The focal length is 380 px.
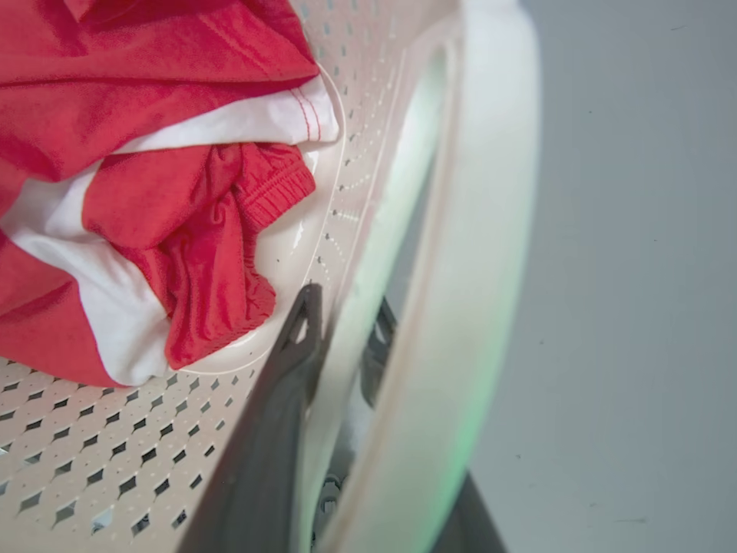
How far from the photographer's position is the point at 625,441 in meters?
0.37

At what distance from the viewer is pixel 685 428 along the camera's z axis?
0.37m

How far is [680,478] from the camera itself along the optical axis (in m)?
0.38

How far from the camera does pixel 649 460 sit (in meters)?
0.37

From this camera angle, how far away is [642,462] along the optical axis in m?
0.37

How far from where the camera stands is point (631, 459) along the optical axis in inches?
14.64
